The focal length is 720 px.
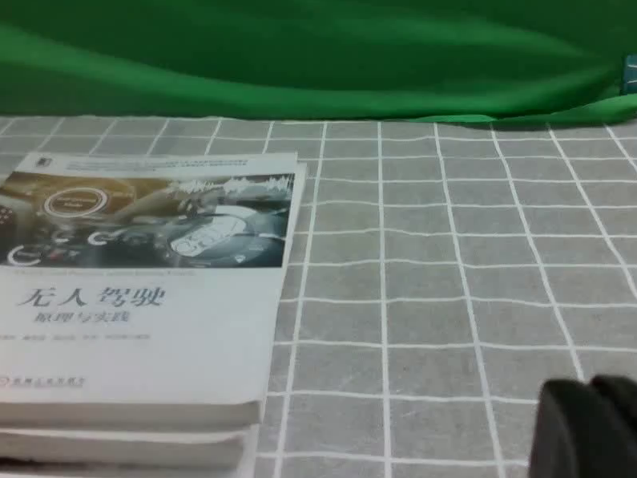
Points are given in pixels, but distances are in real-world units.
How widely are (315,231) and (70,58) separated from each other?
0.306 m

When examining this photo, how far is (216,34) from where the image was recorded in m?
0.617

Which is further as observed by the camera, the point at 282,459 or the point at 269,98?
the point at 269,98

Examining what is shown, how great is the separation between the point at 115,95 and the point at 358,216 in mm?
280

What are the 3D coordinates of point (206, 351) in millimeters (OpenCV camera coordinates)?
(-54, 54, 347)

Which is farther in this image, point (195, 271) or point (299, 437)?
point (195, 271)

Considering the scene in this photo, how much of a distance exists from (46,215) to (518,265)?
0.983 feet

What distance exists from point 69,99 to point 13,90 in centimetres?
5.0

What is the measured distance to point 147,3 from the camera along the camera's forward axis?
60.5 cm

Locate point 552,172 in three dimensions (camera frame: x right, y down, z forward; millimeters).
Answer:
(175, -49, 547)

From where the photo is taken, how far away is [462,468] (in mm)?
315

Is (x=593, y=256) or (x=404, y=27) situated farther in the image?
(x=404, y=27)

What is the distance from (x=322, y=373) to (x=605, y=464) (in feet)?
0.915

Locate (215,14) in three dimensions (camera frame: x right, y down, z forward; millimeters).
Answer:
(-86, -188, 607)

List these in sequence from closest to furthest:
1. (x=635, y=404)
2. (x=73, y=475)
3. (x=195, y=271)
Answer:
(x=635, y=404) < (x=73, y=475) < (x=195, y=271)

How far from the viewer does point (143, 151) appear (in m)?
0.585

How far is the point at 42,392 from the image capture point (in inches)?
12.57

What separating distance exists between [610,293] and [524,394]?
106mm

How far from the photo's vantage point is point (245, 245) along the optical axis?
0.439 m

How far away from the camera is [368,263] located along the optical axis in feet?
1.465

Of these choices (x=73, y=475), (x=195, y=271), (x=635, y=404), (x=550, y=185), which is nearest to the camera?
(x=635, y=404)

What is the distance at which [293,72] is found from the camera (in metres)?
0.633

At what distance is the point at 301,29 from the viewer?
0.611m
